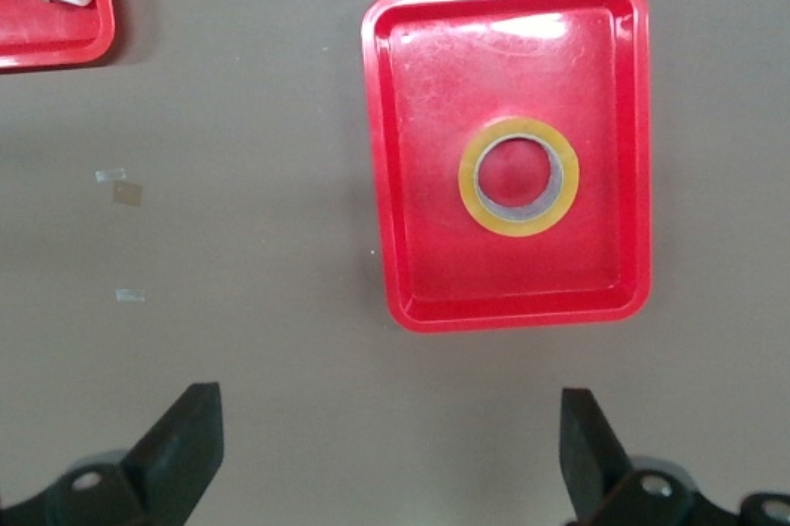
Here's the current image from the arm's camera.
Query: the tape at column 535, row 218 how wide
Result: 111 millimetres
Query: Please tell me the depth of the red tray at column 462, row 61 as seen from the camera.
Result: 563 millimetres
